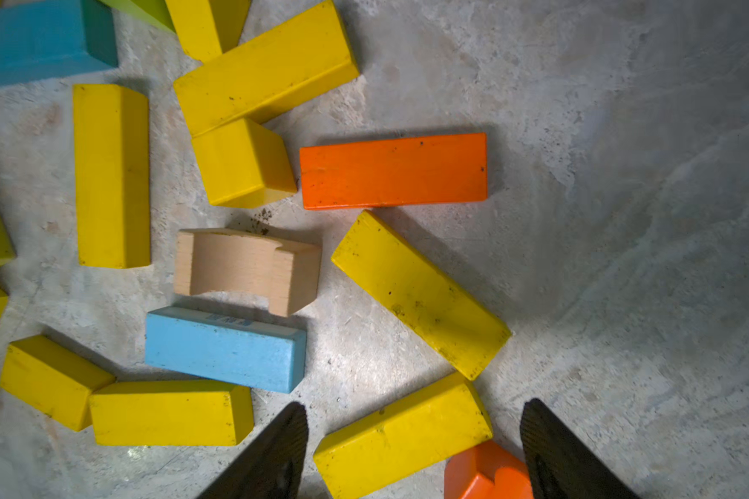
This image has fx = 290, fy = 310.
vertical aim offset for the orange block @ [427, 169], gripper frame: Up by 6.1 cm
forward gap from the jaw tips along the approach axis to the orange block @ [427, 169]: 7.4 cm
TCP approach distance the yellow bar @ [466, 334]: 4.6 cm
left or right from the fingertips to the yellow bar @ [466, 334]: Right
